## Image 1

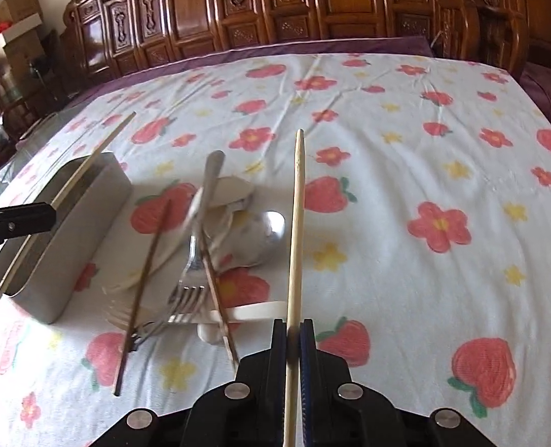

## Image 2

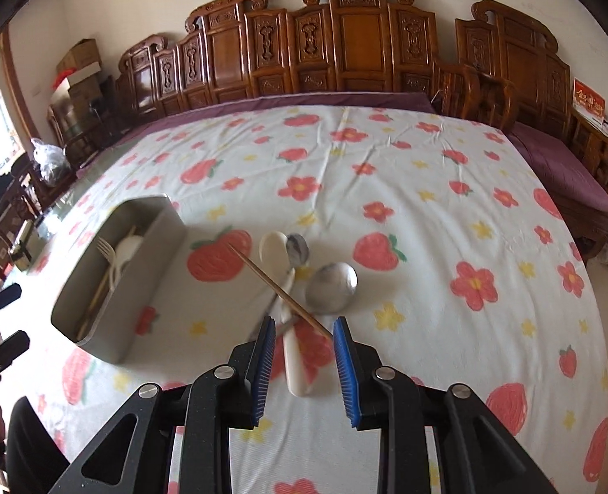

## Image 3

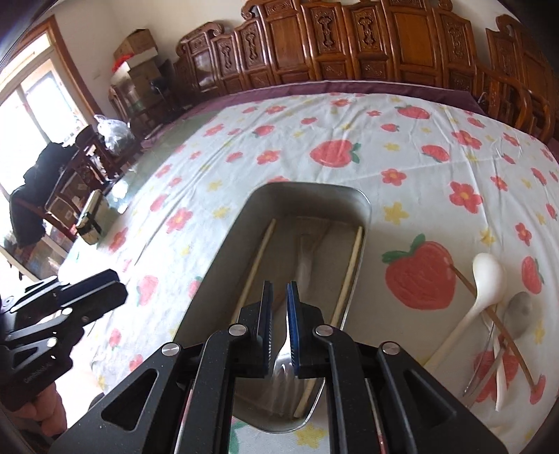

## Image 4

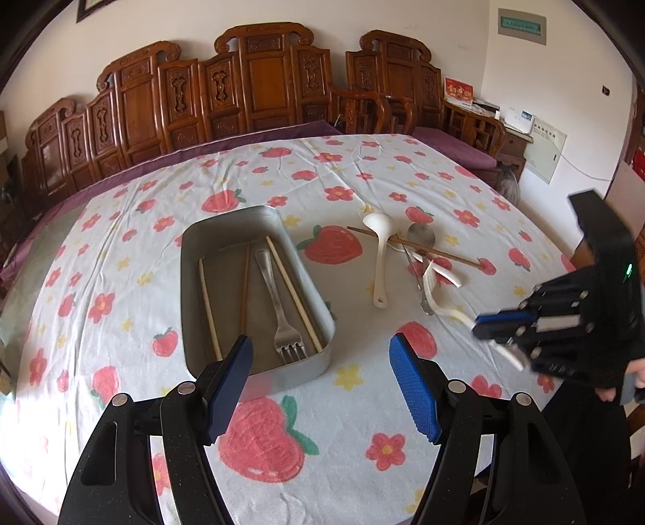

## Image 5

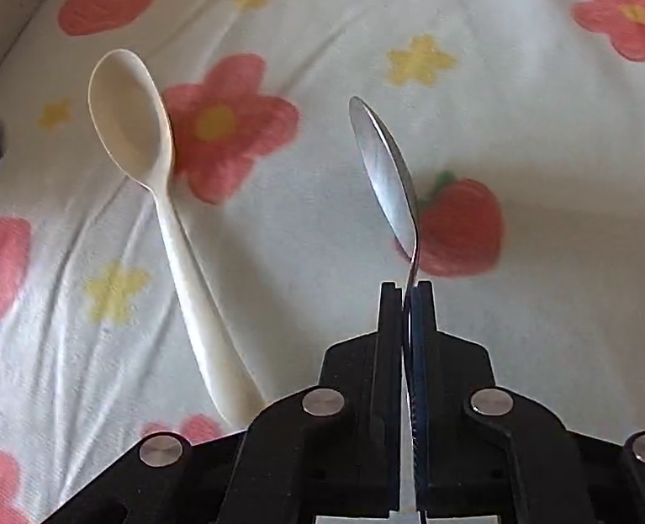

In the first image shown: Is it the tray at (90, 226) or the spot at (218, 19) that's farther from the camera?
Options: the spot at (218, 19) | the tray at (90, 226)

the spot at (218, 19)

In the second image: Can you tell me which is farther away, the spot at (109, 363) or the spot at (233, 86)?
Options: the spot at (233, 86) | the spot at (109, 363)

the spot at (233, 86)

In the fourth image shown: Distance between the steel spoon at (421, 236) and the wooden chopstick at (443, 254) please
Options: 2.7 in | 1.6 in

1.6 in

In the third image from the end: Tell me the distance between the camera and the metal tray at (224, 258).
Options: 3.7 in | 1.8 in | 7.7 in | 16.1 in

7.7 in

